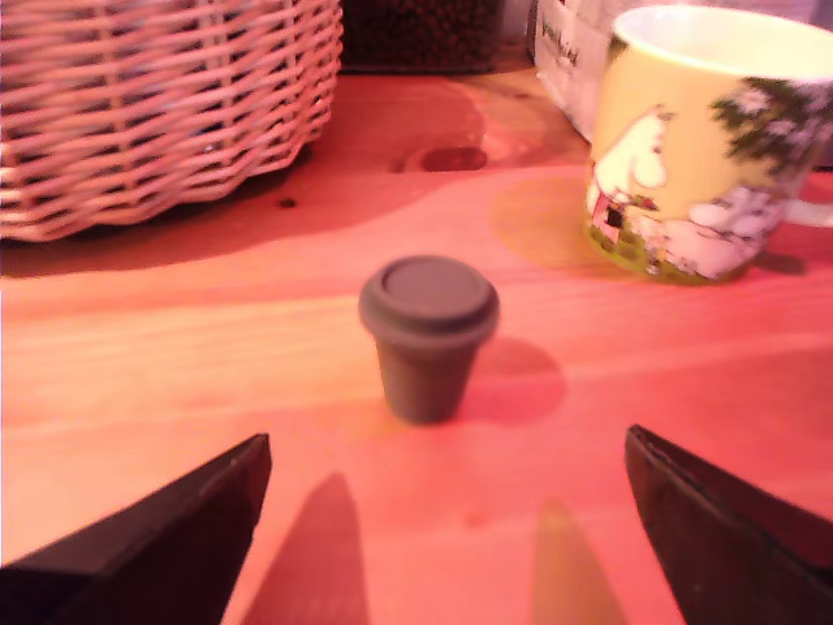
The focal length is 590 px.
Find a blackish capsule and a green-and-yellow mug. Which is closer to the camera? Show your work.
Blackish capsule: pixel (428, 332), depth ≈ 13.4 cm
Green-and-yellow mug: pixel (703, 145), depth ≈ 18.6 cm
Depths: 13.4 < 18.6
Closer: blackish capsule
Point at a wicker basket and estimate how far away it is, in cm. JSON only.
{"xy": [145, 106], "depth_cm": 19.1}
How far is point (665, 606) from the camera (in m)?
0.129
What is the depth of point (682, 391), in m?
0.180
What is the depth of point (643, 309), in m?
0.210
